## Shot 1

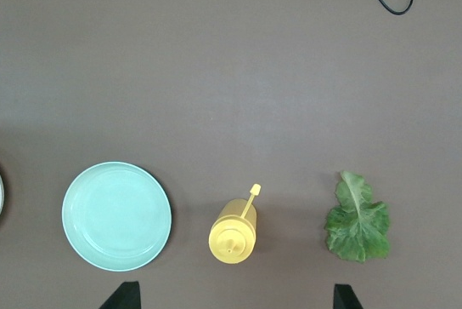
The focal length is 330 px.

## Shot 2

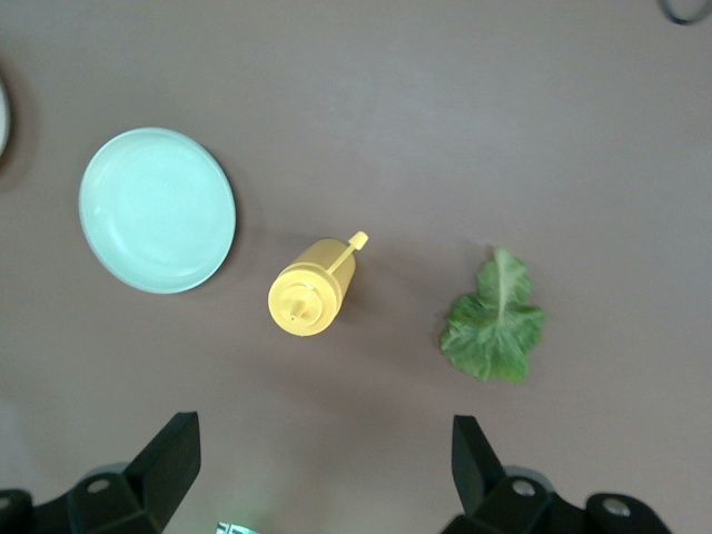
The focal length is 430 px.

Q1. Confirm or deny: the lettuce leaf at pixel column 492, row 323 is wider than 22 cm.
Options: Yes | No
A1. No

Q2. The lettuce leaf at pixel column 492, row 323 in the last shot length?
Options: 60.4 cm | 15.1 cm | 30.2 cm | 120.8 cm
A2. 15.1 cm

